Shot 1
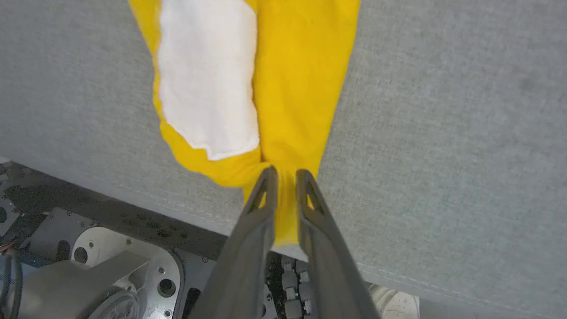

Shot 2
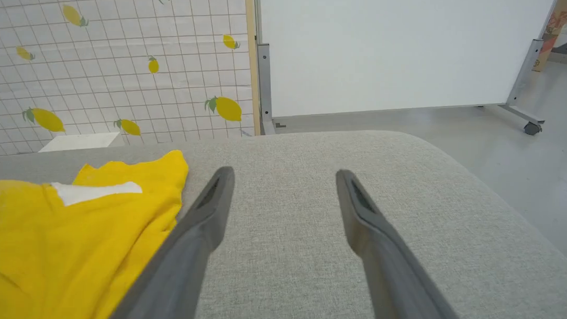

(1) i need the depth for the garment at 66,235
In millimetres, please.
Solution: ~167 millimeters.
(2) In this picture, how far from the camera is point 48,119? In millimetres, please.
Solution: ~790 millimeters.
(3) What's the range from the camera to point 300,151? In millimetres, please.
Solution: ~361 millimeters.
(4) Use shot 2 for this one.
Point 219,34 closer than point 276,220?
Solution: Nope.
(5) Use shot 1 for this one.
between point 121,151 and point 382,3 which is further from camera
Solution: Point 121,151.
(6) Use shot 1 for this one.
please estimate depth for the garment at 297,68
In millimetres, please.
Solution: ~106 millimeters.
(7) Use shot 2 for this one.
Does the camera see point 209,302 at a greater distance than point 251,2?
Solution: Nope.
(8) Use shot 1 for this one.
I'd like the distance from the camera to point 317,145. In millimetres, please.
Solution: ~115 millimeters.
